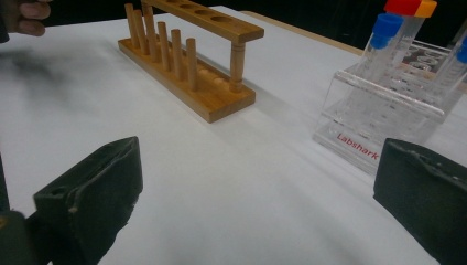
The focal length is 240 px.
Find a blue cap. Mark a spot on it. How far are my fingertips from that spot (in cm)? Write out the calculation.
Where the fingertips would meet: at (252, 146), depth ≈ 11.2 cm
Blue cap: at (387, 27), depth ≈ 16.2 cm
Ahead = object depth - fingertip depth = 16.2 - 11.2 = 5.0 cm
Right of the fingertips ≈ 9.6 cm
Down from the fingertips ≈ -7.8 cm
Straight-line distance = √(ahead² + right² + down²) = √(5.0² + 9.6² + (-7.8)²) = 13.3 cm
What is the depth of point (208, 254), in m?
0.149
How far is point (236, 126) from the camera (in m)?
0.249
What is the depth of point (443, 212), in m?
0.064
